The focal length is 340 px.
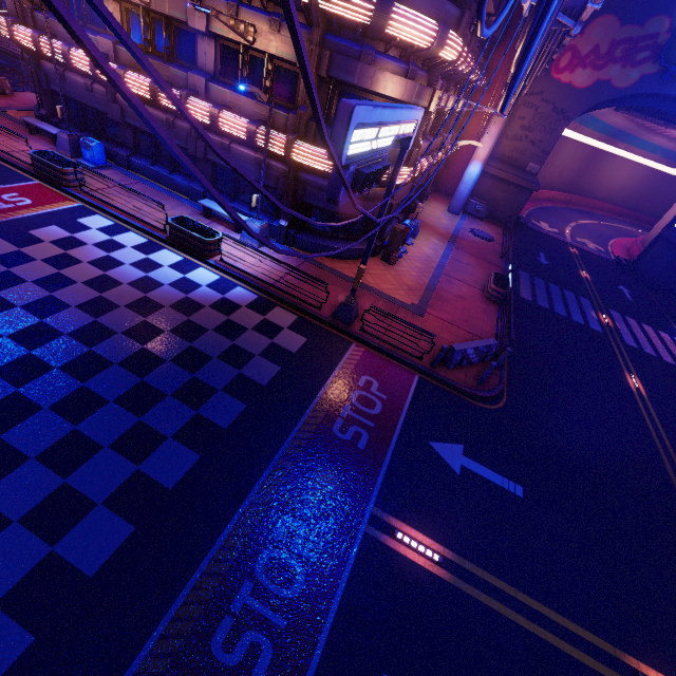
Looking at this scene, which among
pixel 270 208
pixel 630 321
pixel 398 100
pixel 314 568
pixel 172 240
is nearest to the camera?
pixel 314 568

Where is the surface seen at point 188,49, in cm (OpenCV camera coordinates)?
(-649, -1255, 1468)

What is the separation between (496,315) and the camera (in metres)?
17.3

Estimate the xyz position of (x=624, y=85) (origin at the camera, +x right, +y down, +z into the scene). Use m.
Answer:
(20.69, -18.25, 24.39)

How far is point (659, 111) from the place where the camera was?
90.3 feet

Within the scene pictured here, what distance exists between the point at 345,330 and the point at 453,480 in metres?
6.25

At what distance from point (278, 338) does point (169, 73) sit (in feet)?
43.0

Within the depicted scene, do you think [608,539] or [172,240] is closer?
[608,539]

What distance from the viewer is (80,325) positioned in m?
9.96

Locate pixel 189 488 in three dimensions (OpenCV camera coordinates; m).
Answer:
(-3.27, 3.32, 7.45)

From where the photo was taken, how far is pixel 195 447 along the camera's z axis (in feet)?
26.8

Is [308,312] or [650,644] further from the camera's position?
[308,312]

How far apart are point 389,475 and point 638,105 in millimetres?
35587

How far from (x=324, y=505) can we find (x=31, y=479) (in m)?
6.08

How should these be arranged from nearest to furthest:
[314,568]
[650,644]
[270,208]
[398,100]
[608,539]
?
[314,568], [650,644], [608,539], [398,100], [270,208]

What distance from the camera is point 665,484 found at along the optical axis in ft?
38.2

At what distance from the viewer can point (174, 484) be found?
24.4ft

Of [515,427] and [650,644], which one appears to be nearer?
[650,644]

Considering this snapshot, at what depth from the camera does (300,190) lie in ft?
49.3

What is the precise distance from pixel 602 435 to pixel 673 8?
2909 centimetres

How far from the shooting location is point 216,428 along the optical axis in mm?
8688

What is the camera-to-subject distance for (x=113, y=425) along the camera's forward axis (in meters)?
8.04

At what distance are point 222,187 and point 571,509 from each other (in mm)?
19672
